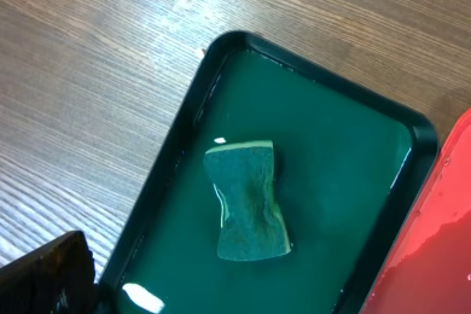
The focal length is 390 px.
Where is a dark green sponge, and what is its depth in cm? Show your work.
Position in the image: (238, 164)
Opposite edges: (238, 144), (255, 260)
Size in pixels = sqrt((255 - 238)^2 + (260 - 144)^2) = 117 px
Real size: about 8.8 cm
Distance from the camera = focal length * real size / size in pixels = 390 * 8.8 / 117 = 29.3 cm
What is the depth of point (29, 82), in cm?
33.8
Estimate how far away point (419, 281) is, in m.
0.321
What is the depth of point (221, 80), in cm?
33.0
